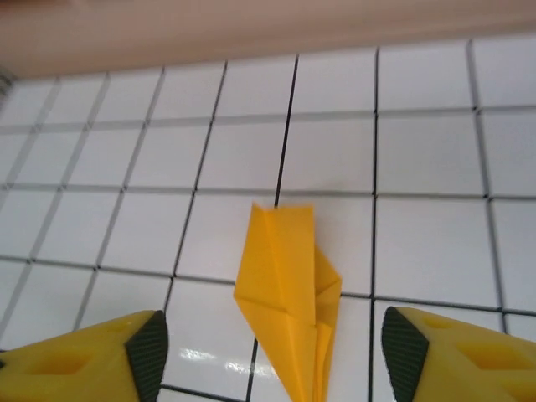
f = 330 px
Input: In order to align with the orange-yellow paper plane at (x=287, y=289), should the arm translate left or right?
Output: right
Input: What's the z-distance of the orange-yellow paper plane at (x=287, y=289) from the camera, in cm? A rough figure will do.
Output: 29
